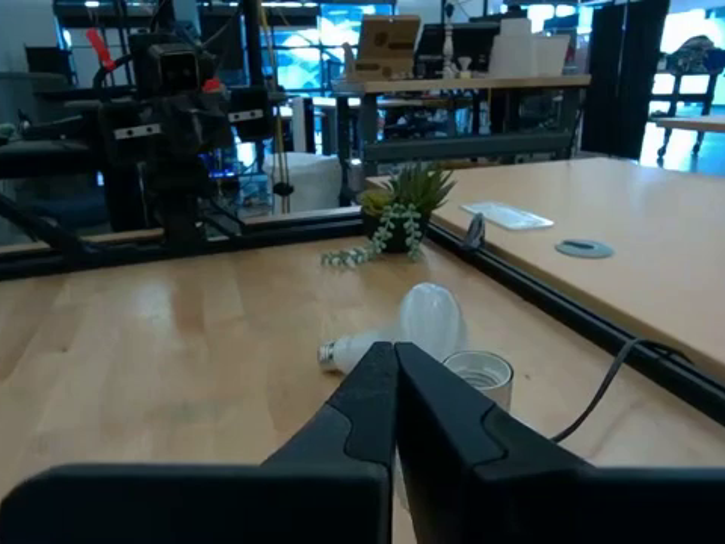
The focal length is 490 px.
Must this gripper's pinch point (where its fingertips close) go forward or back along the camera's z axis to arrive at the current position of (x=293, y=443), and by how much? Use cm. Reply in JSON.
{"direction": "back", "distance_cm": 4.7}

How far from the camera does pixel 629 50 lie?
187.21 inches

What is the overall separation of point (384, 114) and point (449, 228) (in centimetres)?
226.8

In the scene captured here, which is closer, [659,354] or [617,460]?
[617,460]

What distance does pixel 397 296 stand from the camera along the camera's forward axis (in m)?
0.572

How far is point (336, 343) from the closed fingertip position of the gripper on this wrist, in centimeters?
31.4

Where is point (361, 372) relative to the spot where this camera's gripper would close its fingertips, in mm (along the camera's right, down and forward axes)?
(-7, -1, -20)

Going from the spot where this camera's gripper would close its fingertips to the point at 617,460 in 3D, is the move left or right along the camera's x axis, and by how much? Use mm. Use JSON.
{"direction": "right", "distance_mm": 161}

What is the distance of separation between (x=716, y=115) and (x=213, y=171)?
163.2cm

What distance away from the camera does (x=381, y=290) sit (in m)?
0.586

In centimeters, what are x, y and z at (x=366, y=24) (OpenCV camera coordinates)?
(1.7, -117.2, 233.8)

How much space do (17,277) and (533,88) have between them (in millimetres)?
2571

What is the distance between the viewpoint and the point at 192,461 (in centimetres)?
32.7

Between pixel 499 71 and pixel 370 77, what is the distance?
68.2 centimetres

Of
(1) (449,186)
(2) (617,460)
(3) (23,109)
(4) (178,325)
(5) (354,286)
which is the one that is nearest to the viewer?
(2) (617,460)

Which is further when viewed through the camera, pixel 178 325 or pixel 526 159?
pixel 526 159

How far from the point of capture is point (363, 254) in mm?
679

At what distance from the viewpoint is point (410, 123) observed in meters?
3.115

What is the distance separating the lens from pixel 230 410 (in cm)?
38.0

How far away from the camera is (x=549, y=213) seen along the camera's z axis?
88.3cm

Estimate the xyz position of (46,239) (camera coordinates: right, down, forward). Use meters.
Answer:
(-0.432, -0.044, 0.653)

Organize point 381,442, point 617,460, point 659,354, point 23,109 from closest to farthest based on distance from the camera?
point 381,442 → point 617,460 → point 659,354 → point 23,109

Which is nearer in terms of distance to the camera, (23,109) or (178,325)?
(178,325)

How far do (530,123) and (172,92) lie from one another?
9.016ft

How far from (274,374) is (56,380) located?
0.631ft

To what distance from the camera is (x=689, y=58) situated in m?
5.242

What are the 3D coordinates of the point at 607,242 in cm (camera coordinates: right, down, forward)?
(36.0, -4.3, 73.2)
